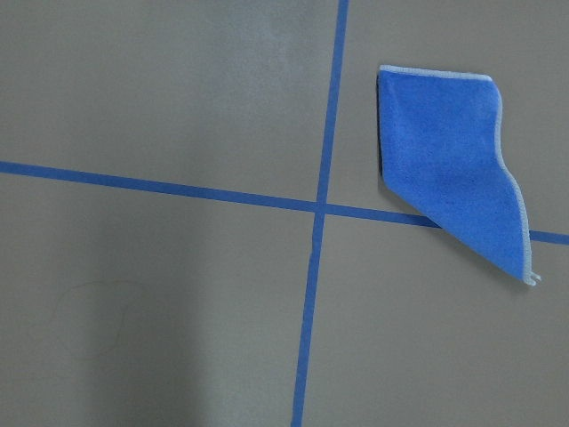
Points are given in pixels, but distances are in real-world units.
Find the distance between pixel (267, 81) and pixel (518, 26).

about 27.7 cm

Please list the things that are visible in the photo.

A blue cloth, a grey surface and crossing blue lines.

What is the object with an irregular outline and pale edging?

A blue cloth, possibly a towel.

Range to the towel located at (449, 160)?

about 41.3 cm

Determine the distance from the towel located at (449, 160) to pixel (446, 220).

about 6.1 cm

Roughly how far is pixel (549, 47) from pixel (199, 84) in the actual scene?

about 37.1 cm

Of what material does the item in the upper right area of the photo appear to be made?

It appears to be made of a soft, woven fabric.

